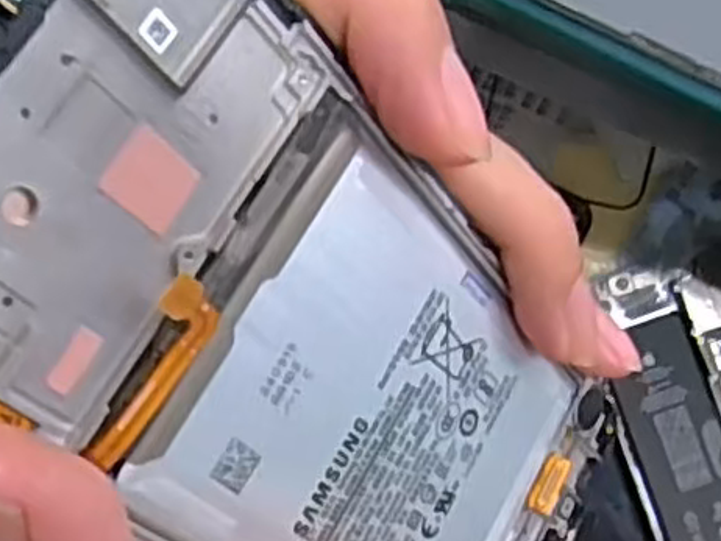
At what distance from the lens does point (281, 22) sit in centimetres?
13.9

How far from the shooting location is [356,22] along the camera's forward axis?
139 millimetres

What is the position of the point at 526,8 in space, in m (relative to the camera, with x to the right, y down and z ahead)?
(0.045, -0.070, 0.269)

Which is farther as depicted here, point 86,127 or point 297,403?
point 297,403

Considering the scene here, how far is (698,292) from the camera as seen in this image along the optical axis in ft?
1.315

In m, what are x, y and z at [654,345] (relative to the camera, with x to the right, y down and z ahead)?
(0.121, 0.031, 0.399)

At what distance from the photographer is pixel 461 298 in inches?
6.58

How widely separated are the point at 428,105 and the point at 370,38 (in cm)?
1.2

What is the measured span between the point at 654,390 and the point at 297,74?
0.967 feet

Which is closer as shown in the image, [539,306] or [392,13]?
[392,13]

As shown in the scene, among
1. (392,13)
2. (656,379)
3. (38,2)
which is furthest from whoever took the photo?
(656,379)

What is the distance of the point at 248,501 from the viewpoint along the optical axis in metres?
0.142

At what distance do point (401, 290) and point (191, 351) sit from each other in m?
0.039

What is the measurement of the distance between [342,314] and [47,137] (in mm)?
49

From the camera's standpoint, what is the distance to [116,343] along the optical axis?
5.11 inches

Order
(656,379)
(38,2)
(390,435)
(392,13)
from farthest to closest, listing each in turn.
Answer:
(656,379)
(390,435)
(392,13)
(38,2)

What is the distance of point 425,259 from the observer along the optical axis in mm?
160

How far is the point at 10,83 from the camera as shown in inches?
4.60

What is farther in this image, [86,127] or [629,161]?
[629,161]

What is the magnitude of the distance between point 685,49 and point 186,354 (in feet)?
0.601

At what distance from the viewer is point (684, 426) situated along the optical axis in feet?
1.294

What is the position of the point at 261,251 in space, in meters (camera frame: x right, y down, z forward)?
(-0.013, -0.002, 0.139)
